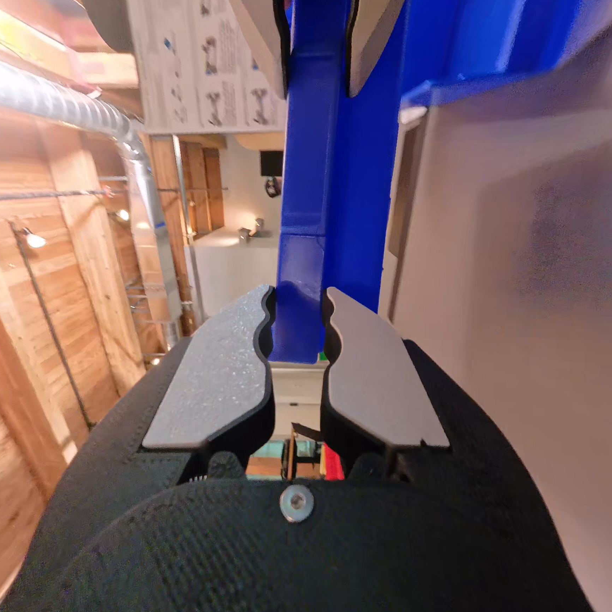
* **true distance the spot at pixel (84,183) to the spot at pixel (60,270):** 0.92 m
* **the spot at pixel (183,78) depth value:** 0.58 m
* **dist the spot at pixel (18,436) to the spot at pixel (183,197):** 3.56 m
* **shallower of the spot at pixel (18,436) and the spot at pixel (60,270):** the spot at pixel (18,436)
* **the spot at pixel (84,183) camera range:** 2.73 m
